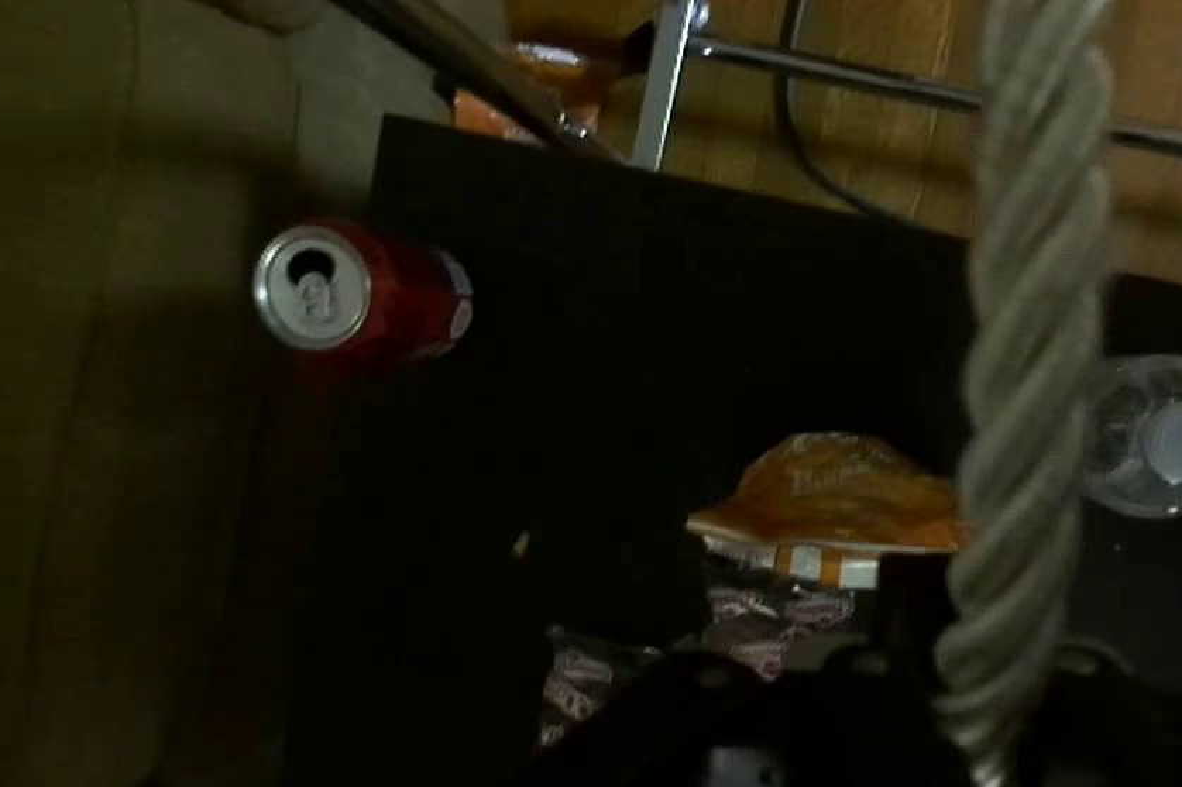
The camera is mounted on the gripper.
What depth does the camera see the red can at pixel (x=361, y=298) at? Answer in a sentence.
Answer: Relative to the camera, the red can at pixel (x=361, y=298) sits at a depth of 45.9 centimetres.
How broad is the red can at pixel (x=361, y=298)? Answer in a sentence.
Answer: In reality, the red can at pixel (x=361, y=298) is 5.7 centimetres wide.
